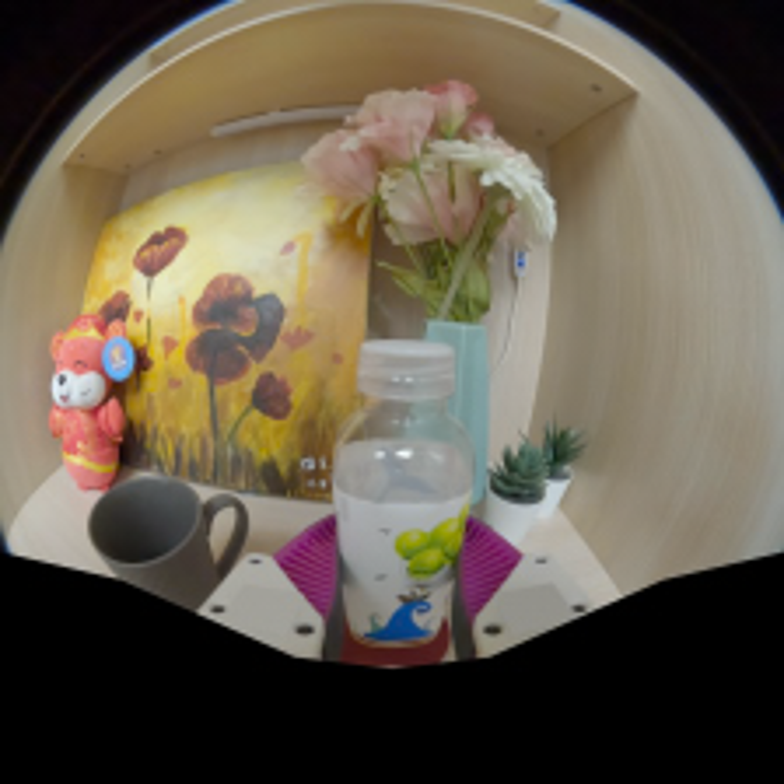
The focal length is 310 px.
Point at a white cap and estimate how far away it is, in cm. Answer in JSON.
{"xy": [386, 369], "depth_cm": 10.4}
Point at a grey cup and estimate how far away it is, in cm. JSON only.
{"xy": [152, 533], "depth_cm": 15.2}
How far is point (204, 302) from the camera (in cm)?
28.8
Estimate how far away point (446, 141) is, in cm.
17.2
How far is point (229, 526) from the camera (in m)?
0.258
